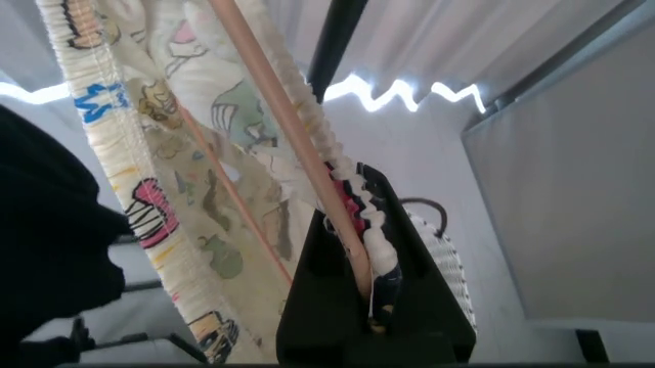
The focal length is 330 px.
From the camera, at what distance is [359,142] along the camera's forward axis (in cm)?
133.6

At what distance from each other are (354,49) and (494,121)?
65.2 cm

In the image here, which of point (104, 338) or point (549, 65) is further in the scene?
point (549, 65)

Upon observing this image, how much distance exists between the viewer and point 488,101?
1476mm

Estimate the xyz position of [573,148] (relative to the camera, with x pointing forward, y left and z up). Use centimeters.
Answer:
(106.1, -81.8, 11.2)

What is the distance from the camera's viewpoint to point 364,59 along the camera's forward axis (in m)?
1.228

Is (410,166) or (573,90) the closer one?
(573,90)

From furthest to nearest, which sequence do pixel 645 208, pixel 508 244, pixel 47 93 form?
pixel 508 244 > pixel 47 93 > pixel 645 208

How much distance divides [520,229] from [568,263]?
19.6 centimetres

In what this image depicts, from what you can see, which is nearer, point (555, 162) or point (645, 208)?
point (645, 208)

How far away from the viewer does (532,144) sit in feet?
3.906

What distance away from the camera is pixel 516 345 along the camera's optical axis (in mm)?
1222

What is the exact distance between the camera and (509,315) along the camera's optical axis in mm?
1246

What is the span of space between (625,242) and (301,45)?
1.156 meters

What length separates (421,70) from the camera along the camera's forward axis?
4.288 ft

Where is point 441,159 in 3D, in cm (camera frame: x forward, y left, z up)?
(140.6, -50.5, 9.9)

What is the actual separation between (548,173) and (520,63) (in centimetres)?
46.6

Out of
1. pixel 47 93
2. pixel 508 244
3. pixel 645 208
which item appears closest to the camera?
pixel 645 208

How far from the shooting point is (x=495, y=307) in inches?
48.96

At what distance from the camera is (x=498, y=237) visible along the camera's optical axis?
1.337 m

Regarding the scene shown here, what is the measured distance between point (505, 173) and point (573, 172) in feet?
0.836

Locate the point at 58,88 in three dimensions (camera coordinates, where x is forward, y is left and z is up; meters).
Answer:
(1.071, 0.866, 0.311)

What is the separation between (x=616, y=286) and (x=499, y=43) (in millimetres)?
882
